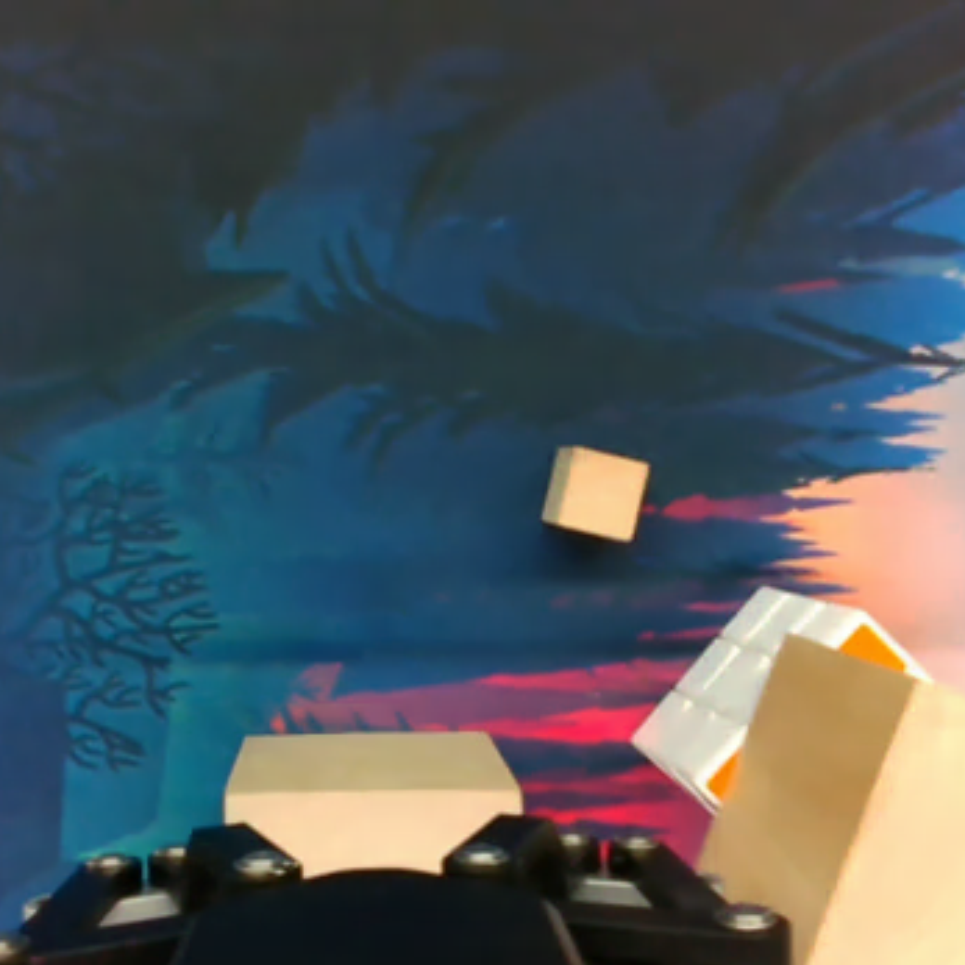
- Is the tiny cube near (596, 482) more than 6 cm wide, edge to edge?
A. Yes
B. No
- B
